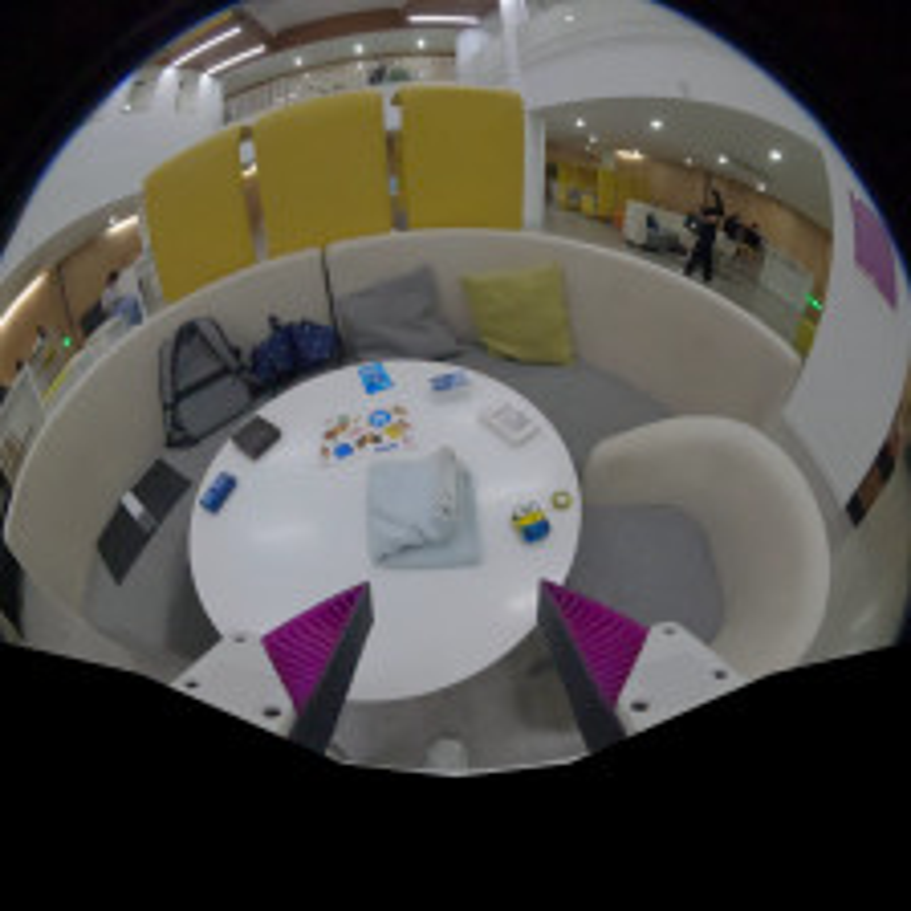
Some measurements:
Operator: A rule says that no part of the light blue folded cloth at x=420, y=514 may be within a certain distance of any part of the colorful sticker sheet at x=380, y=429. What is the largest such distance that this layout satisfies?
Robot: 5 cm
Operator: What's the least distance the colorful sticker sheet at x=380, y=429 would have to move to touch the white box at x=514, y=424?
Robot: 15 cm
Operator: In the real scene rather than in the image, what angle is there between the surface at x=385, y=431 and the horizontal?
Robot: 1 degree
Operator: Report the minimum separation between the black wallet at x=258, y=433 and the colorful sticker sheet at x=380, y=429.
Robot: 11 cm
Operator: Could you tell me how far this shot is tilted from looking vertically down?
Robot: 43 degrees
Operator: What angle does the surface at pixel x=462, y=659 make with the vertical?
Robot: 90 degrees
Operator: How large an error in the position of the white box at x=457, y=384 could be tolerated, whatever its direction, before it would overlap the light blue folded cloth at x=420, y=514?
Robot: 19 cm
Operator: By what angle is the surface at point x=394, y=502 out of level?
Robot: 1 degree
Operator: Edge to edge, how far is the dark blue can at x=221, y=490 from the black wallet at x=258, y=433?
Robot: 7 cm
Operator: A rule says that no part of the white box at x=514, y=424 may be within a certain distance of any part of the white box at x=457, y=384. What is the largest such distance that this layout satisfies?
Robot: 8 cm
